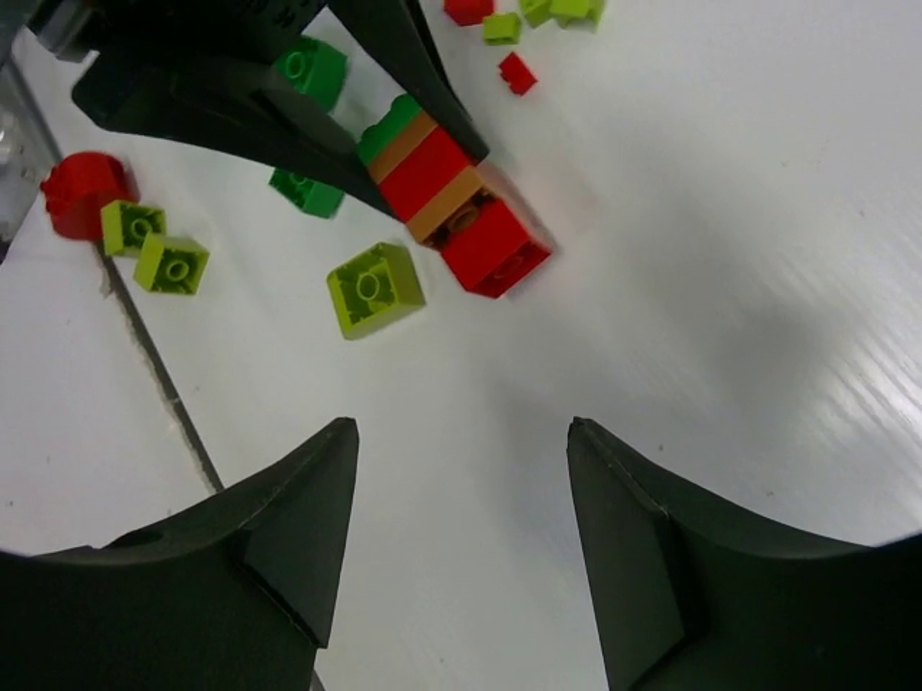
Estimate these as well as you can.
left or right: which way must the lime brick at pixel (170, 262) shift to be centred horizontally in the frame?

Right.

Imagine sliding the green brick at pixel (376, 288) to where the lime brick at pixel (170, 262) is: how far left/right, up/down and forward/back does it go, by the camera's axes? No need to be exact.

Left by 138 mm, up by 25 mm, forward by 76 mm.

